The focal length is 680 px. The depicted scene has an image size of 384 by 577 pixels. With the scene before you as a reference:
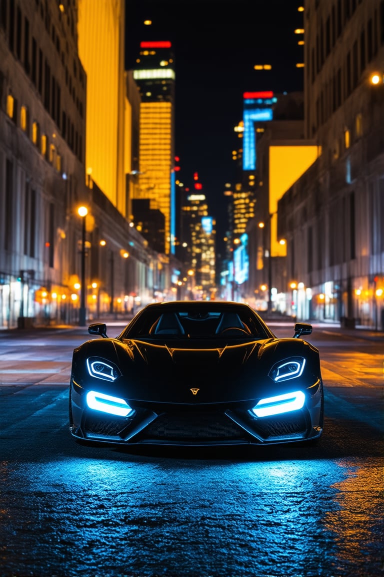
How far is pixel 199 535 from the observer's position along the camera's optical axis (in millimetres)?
3777

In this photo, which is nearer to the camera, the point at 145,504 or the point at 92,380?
the point at 145,504

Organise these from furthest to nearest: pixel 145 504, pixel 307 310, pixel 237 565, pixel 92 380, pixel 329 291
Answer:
pixel 307 310
pixel 329 291
pixel 92 380
pixel 145 504
pixel 237 565

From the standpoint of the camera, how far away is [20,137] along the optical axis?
4794 centimetres

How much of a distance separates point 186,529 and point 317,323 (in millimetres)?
55384

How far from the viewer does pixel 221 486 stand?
483 cm

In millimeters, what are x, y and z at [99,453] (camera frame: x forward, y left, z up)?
(5906, 798, -1425)

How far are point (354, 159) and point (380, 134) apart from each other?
7.01 metres

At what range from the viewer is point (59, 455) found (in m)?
5.89

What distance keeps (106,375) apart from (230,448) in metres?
1.42

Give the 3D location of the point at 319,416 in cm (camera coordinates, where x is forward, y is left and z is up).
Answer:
(550, -103, -103)

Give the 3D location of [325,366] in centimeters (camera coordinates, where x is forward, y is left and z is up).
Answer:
(1569, -306, -180)

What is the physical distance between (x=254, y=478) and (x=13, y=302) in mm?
41041

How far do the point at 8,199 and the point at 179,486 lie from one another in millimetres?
43411

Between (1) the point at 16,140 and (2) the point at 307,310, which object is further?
(2) the point at 307,310

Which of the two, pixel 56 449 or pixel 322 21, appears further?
pixel 322 21

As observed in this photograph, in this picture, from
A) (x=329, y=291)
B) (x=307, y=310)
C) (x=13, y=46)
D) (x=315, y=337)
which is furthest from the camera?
(x=307, y=310)

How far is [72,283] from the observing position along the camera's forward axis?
68125mm

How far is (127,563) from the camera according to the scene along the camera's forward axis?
131 inches

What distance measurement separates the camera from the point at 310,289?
75438 mm

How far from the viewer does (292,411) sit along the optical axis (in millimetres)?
5223

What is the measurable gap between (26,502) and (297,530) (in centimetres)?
176

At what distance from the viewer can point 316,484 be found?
193 inches
